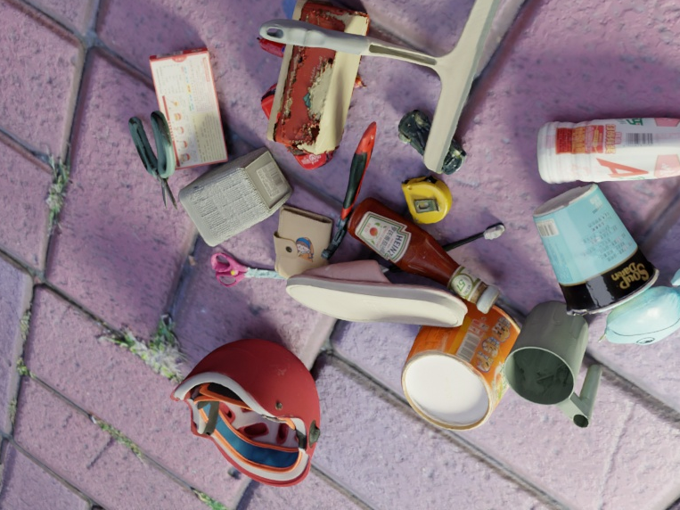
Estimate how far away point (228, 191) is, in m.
1.056
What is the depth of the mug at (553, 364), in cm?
98.5
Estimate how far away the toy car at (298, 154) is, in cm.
104.0
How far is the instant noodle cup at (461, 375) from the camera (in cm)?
104.9
